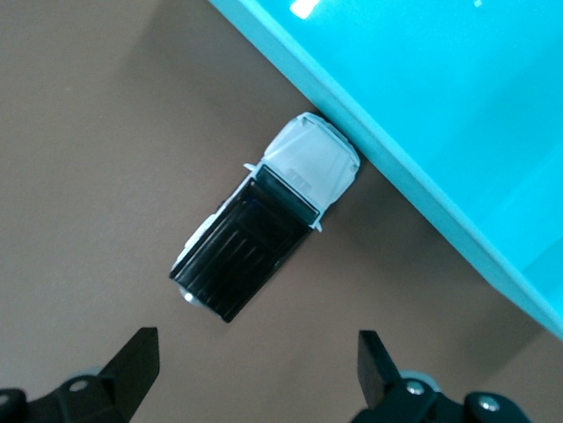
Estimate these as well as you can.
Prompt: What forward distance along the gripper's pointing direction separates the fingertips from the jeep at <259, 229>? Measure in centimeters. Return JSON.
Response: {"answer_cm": 2.3}

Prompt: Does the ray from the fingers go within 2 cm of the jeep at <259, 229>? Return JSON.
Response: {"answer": false}

